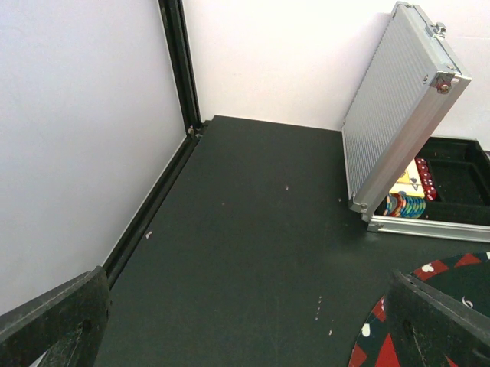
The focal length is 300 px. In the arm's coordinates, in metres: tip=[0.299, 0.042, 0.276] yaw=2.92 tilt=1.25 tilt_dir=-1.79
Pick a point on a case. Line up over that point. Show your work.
Case: at (414, 80)
Where the gripper would land: below the image
Error right in the image: about 0.168 m
Error up in the image: about 0.249 m
Image right, in the arm's axes = (cos(yaw), sin(yaw)) = (cos(2.92), sin(2.92)) = (-0.976, 0.220)
Image up, in the arm's axes = (-sin(yaw), cos(yaw)) = (-0.220, -0.976)
Move = error right * image right + error up * image up = 0.168 * (-0.976, 0.220) + 0.249 * (-0.220, -0.976) = (-0.219, -0.206) m
Target = tip + move = (0.299, 0.042) + (-0.219, -0.206) = (0.080, -0.164) m
Distance to move = sqrt((-0.219)^2 + (-0.206)^2) = 0.301 m
Lined up to begin with (within 0.02 m)? 0.301 >= 0.02, so no
